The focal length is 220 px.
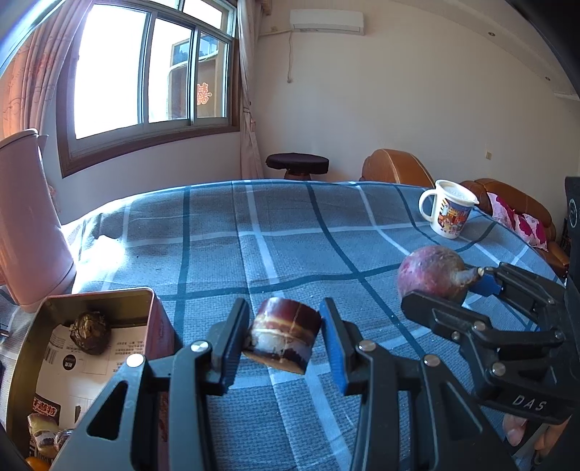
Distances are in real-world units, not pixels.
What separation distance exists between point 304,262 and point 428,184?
3.913ft

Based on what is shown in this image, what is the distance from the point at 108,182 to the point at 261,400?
47.03 inches

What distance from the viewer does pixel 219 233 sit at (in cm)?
30.0

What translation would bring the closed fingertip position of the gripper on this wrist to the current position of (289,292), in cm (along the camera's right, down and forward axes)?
(0.7, 1.2, 9.9)

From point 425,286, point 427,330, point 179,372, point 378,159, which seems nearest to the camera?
point 179,372

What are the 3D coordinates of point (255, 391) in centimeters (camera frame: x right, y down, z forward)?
(-2.0, 10.4, 13.5)

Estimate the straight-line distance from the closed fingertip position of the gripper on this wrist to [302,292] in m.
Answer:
0.10

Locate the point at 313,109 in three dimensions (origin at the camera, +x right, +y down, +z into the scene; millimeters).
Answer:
(313, -1479, 2025)

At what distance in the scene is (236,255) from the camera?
0.907 feet

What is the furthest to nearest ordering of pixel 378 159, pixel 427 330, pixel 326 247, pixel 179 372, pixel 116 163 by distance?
pixel 378 159 > pixel 116 163 > pixel 326 247 > pixel 427 330 > pixel 179 372

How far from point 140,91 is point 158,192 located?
3.897 feet

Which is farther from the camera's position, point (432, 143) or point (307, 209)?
point (432, 143)

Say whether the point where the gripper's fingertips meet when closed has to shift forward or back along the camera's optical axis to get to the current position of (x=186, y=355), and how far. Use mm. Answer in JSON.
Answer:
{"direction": "back", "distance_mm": 61}

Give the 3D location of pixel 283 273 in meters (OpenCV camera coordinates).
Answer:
(0.000, 0.029, 0.250)

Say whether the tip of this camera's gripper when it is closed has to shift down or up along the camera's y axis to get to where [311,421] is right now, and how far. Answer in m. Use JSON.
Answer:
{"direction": "down", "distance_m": 0.083}

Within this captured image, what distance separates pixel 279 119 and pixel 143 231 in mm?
2340

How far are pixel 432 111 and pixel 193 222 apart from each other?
8.590 ft

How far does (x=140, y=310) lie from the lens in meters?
0.16

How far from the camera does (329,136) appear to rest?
84.25 inches

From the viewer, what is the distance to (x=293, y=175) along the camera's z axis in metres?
1.98

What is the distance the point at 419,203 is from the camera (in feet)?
1.26

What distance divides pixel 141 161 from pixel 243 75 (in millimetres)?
1428

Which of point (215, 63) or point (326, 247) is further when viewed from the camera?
point (215, 63)

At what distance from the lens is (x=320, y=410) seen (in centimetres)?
12.3

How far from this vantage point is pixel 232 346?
0.08 meters

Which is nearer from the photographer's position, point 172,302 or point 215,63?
point 172,302

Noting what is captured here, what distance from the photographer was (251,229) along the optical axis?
31.6cm
